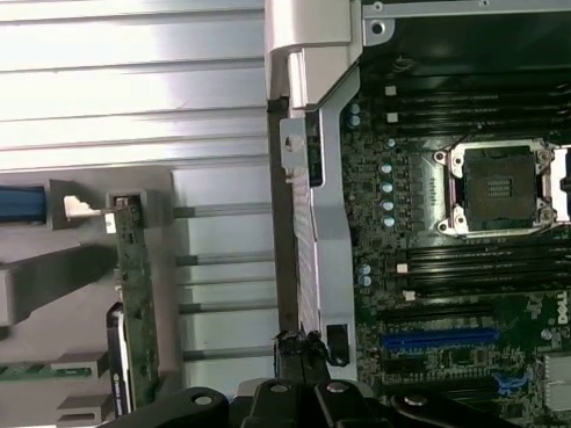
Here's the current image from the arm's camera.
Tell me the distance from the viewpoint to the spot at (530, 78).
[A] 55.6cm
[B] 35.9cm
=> B
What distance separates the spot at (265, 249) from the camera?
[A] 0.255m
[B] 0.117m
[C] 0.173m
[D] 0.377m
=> D
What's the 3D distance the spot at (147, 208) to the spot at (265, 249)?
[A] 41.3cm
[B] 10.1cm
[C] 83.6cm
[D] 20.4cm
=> B
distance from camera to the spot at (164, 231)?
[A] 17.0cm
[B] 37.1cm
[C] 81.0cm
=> B
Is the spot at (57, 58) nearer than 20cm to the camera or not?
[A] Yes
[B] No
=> B
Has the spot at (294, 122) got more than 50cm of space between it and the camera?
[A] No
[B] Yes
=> A
